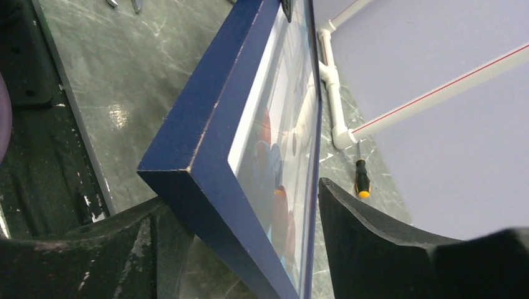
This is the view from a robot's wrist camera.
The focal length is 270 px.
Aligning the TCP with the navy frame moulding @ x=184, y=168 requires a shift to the left.
